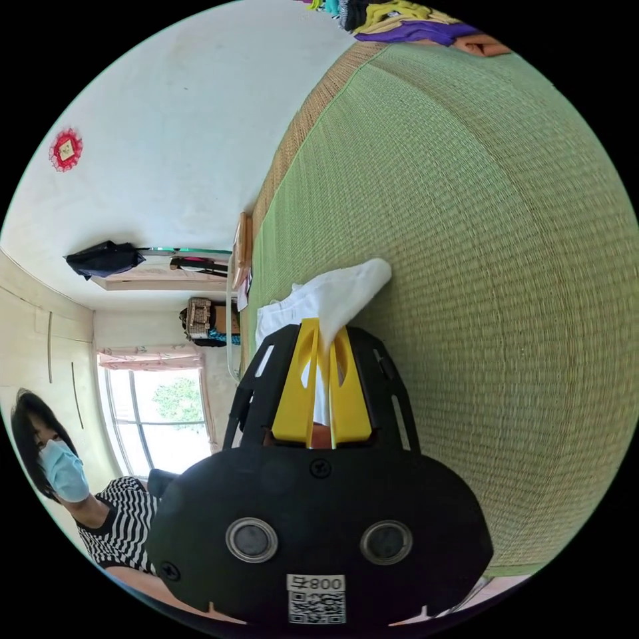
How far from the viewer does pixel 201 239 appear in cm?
98.8

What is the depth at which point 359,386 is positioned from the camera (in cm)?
7.7

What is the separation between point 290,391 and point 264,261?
597 millimetres

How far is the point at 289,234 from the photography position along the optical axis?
0.390 m

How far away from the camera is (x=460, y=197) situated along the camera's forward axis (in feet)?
0.312

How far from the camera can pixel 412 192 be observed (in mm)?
131

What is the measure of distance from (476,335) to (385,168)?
18.5cm

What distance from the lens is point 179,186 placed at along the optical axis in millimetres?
537

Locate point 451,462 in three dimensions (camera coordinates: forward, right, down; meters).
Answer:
(0.100, 0.099, 0.104)

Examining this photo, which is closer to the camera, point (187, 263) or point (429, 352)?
point (429, 352)

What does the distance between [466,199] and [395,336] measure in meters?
0.127

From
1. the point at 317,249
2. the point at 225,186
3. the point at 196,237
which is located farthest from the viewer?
the point at 196,237

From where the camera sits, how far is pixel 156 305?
197.1cm

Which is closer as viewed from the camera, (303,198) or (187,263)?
(303,198)

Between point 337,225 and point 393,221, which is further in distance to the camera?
point 337,225

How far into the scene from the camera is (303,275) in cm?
32.2

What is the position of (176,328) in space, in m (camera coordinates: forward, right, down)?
(2.307, -2.169, 0.024)

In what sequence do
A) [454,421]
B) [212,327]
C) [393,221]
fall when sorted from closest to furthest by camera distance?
[454,421] → [393,221] → [212,327]

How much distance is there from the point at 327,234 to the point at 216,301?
7.941 ft

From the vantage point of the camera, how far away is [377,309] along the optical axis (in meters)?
0.178

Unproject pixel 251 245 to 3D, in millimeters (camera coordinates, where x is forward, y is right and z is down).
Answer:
(805, -333, -382)

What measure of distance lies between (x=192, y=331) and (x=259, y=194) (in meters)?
1.847

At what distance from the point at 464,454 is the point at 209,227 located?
4.256ft
